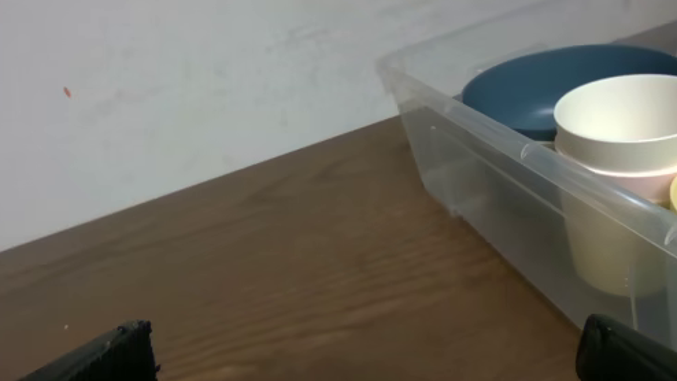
Operator: remaining fingertip advance to the white cup at pixel column 635, row 114?
Robot: 17.5 centimetres.
Operator: Along the tool's pointing axis, how far past the tip is the blue bowl at pixel column 559, row 80?
Robot: 34.9 centimetres.
